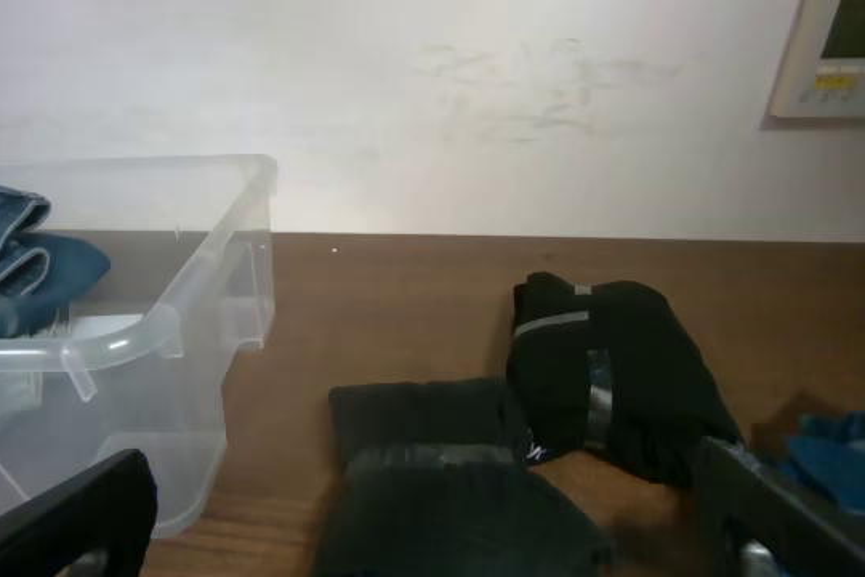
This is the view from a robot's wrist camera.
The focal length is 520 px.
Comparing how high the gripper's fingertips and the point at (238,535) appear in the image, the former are higher.
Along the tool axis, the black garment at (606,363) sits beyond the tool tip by 19.8 centimeters.
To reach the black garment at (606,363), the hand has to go right.
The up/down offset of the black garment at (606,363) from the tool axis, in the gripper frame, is 10.3 centimeters down.
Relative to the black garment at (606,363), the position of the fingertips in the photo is lower.
